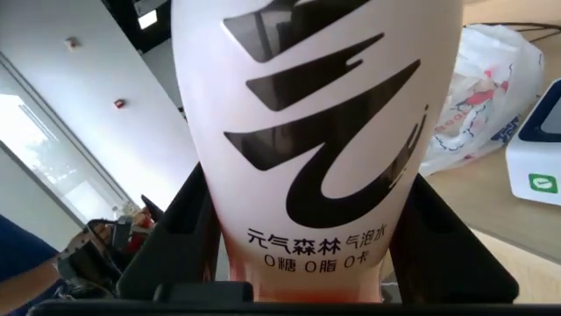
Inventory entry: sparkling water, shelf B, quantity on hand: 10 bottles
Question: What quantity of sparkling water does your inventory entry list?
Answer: The entry lists 10 bottles.

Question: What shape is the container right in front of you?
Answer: It is rounded and narrows toward the bottom.

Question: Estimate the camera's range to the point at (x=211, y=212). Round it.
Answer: approx. 3 inches

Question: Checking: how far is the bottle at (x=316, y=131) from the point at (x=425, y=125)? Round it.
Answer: approx. 1 inch

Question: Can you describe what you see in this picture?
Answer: A white and pink drink bottle with large black Chinese lettering is held up close between dark gripper fingers, with a crumpled plastic bag and a white device on a wooden surface to the right.

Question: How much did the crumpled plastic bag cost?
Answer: I can't tell from the photo.

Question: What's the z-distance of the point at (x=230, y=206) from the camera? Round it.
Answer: approx. 3 inches

